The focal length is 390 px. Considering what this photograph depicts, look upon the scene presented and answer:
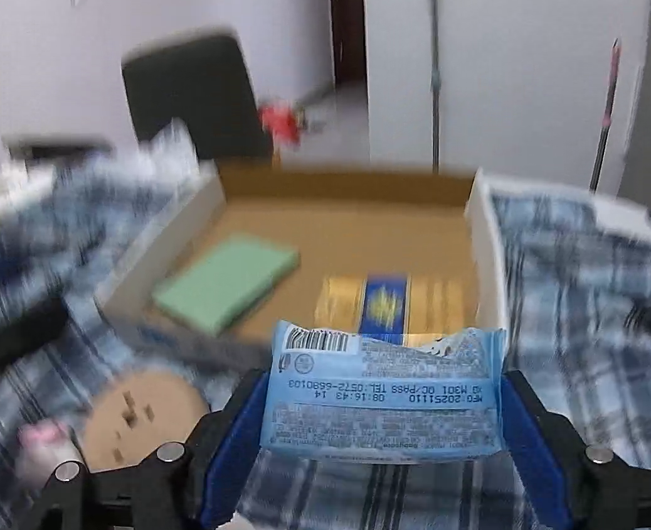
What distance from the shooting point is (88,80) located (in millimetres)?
1418

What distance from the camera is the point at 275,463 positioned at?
172 millimetres

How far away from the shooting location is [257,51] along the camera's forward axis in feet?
8.511

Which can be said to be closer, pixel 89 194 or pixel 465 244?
pixel 465 244

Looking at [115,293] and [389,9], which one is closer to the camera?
[115,293]

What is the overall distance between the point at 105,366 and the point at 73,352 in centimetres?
3.1

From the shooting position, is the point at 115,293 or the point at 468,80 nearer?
the point at 115,293

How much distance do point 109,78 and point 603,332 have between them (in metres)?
2.078

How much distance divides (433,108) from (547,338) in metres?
1.188

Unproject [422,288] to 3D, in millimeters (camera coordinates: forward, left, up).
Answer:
(223, -57, -14)

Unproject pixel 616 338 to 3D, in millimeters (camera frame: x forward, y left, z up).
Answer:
(192, -185, -47)

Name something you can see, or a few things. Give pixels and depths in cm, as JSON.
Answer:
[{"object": "light blue tissue pack", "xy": [385, 389], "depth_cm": 10.2}, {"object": "cardboard box", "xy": [485, 231], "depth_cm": 24.1}]

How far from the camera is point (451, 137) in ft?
4.140

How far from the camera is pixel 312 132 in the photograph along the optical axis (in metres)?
2.792

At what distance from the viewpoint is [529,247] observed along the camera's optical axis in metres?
0.269

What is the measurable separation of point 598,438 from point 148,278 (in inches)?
12.09

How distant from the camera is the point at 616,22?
764 mm

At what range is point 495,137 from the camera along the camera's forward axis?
3.911 ft
